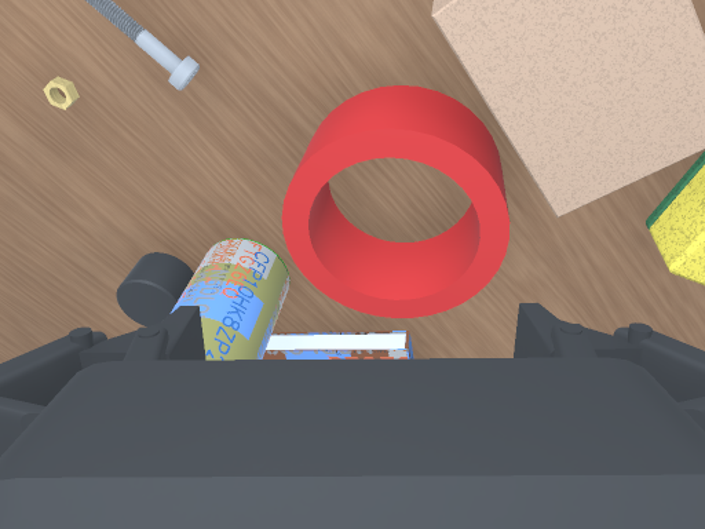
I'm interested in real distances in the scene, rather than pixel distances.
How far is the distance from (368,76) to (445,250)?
94 millimetres

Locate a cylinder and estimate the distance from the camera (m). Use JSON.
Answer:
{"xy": [153, 288], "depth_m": 0.306}

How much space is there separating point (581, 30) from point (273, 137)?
0.485ft

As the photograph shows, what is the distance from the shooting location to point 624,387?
0.07m

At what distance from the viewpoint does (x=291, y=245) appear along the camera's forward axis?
0.25 meters

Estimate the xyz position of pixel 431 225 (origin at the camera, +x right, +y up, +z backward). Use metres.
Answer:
(0.043, 0.021, -0.285)

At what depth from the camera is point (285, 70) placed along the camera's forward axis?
0.24 meters

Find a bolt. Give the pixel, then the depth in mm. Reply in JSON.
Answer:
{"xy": [149, 43], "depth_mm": 235}

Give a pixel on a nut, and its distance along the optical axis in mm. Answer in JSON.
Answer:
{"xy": [57, 97], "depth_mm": 268}

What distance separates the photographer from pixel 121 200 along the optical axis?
0.31 m

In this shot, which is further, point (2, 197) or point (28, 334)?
point (28, 334)

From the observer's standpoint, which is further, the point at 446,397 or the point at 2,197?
the point at 2,197

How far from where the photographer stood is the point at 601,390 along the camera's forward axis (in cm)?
6.7

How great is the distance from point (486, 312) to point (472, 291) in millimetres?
76

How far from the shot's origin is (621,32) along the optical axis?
0.17 m

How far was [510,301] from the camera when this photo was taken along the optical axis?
0.31 metres

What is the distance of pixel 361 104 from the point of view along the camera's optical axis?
0.23 metres

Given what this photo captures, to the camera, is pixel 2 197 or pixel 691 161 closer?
pixel 691 161

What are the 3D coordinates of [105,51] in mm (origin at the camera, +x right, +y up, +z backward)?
(-118, 101, -252)

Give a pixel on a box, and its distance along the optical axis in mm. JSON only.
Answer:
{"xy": [585, 86], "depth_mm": 187}

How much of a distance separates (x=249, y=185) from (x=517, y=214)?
14.2cm
